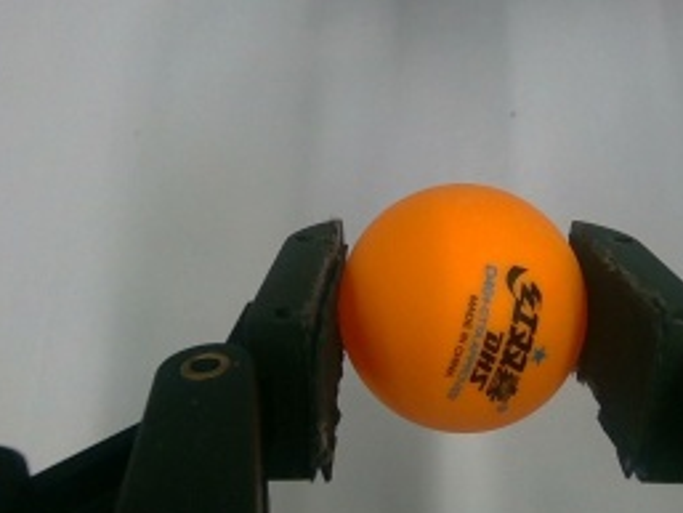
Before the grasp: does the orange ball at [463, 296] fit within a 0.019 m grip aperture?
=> no
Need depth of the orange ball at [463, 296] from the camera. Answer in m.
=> The range from the camera to the orange ball at [463, 296] is 0.069 m.
